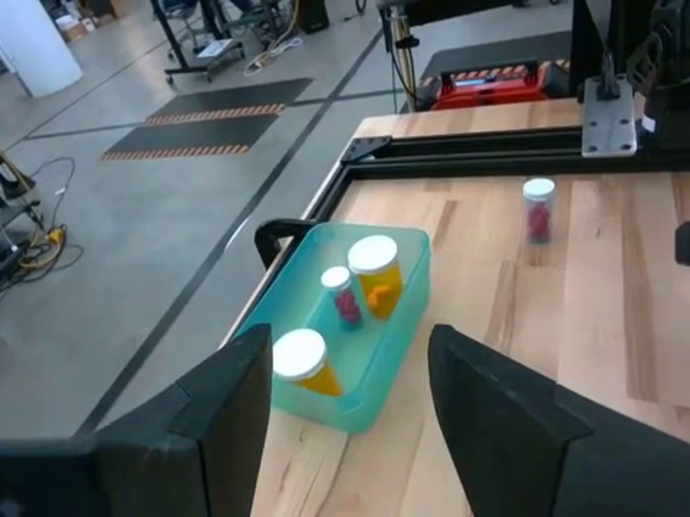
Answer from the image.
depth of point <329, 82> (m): 3.2
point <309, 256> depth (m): 0.5
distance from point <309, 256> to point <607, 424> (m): 0.4
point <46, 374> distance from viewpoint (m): 1.8
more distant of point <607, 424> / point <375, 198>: point <375, 198>
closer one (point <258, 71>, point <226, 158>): point <226, 158>
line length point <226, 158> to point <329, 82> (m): 1.0
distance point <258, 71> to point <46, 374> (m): 3.0
